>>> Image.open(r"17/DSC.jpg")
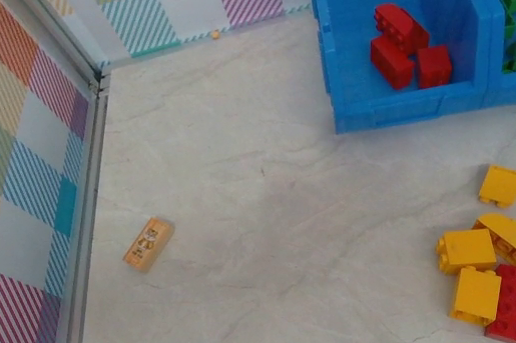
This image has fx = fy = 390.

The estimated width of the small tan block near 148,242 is 0.033m.
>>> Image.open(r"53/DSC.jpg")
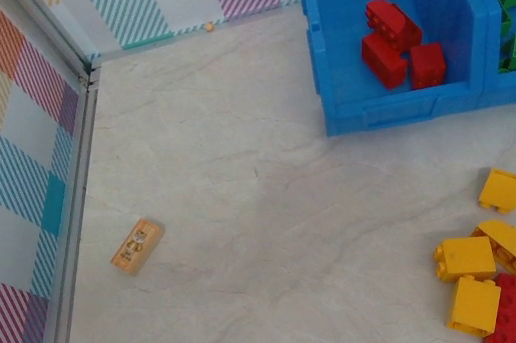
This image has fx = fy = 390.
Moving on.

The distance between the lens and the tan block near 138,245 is 0.431m.
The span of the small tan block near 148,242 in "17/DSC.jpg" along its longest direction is 0.063m.
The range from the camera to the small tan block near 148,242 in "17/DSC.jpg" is 0.447m.
